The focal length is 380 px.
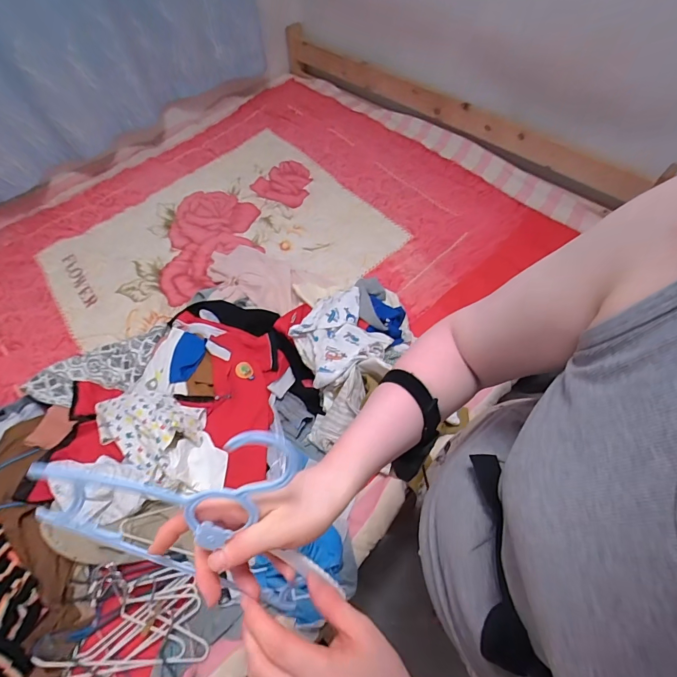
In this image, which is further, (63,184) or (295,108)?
(295,108)

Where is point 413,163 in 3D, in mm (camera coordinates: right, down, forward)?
(299, -694, 1501)

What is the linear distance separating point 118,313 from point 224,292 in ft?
1.257

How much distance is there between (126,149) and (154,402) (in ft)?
4.186

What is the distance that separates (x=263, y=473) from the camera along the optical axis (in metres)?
0.857

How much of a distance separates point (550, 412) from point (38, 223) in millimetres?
1873

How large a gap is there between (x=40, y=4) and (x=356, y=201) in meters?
1.138

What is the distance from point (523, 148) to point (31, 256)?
5.950 ft

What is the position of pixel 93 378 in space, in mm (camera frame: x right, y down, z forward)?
(-694, 114, 1072)

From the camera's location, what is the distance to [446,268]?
1.285 metres

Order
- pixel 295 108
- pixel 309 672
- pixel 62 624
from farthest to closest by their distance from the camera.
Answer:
pixel 295 108 > pixel 62 624 > pixel 309 672

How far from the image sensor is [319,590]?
30.7cm

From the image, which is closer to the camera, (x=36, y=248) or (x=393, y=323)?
(x=393, y=323)

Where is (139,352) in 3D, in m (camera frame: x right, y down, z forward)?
(-0.569, 0.040, 1.084)

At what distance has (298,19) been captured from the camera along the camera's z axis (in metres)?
1.606

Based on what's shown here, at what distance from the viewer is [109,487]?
2.822 ft

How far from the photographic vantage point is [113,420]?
2.940 feet

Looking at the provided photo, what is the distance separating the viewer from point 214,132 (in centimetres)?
172.6

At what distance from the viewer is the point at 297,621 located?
344 millimetres

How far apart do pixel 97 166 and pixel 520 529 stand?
1927 mm

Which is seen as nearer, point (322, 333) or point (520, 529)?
point (520, 529)

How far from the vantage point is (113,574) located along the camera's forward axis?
81.9 cm

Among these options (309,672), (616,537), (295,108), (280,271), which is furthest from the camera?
(295,108)
